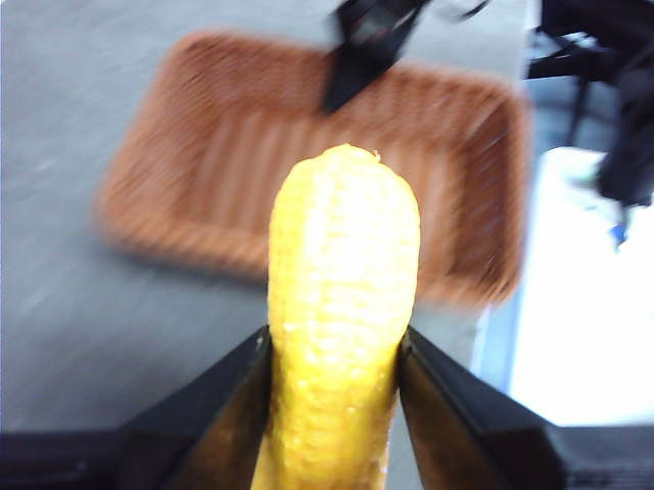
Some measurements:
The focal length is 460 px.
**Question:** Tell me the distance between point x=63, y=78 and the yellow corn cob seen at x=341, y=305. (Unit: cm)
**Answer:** Around 66.3 centimeters.

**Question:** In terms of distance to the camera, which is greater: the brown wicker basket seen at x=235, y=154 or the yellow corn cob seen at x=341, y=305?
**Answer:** the brown wicker basket

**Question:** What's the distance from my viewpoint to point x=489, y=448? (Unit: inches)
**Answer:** Approximately 3.2 inches.

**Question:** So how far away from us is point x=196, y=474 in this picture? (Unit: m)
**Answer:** 0.082 meters, roughly.

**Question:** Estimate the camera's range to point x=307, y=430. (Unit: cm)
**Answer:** Its depth is about 11.5 centimeters.

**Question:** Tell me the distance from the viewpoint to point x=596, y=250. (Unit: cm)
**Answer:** Estimated at 45.0 centimeters.

